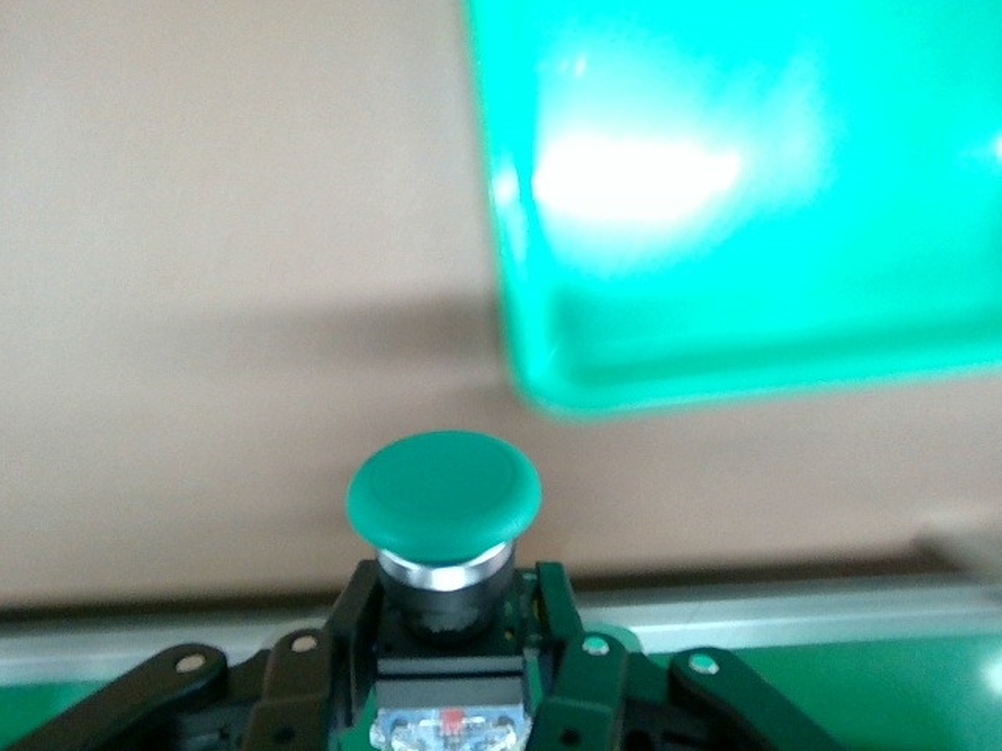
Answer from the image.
Question: Hey, how wide's the green-capped button @ (x=440, y=496)? Report lengths in millimeters. Reply in plain English.
Answer: It measures about 40 mm.

Question: The green tray @ (x=746, y=194) — depth? Report lengths in millimeters. Reply in plain English.
Answer: Somewhere near 261 mm.

Question: Find the distance between the green-capped button @ (x=440, y=496) and the camera. Report lengths in millimeters. Reply in plain English.
Answer: Depth: 124 mm.

